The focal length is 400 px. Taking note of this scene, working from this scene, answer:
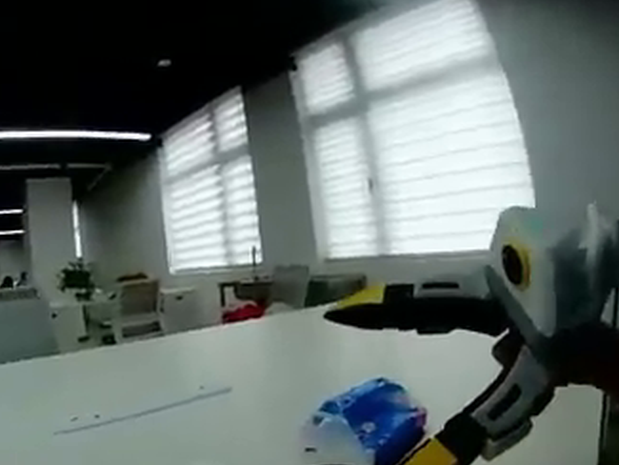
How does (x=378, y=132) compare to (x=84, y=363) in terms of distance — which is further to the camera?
(x=378, y=132)

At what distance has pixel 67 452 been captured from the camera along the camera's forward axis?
1.197 ft

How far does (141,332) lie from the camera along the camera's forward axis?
3.114m

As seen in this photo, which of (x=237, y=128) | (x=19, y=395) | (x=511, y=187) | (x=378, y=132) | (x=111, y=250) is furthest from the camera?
(x=111, y=250)

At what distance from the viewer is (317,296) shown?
257.4cm

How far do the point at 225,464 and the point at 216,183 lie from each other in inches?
155.47

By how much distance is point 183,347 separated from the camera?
3.204 feet

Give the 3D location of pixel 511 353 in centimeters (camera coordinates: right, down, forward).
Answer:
(13.3, 6.8, 22.7)

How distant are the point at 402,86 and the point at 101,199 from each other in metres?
4.464

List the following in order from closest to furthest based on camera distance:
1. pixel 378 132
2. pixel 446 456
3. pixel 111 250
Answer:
pixel 446 456
pixel 378 132
pixel 111 250

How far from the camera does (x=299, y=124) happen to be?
3.265 meters

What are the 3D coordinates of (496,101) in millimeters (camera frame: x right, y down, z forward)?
(1181, -805, 2197)

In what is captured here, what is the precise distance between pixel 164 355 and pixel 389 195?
2.125 m

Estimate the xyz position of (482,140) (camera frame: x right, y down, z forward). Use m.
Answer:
(1.088, -0.579, 2.279)

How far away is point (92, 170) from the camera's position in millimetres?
5118

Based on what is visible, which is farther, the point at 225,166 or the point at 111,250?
the point at 111,250

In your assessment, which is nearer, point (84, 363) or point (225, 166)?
point (84, 363)

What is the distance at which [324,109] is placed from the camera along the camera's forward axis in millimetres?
3106

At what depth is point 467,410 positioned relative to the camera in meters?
0.195

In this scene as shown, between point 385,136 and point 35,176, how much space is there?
4.392 meters

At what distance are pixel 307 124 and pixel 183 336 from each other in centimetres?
243.2

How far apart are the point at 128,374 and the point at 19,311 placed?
75.4 centimetres

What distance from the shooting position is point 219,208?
411.3 centimetres
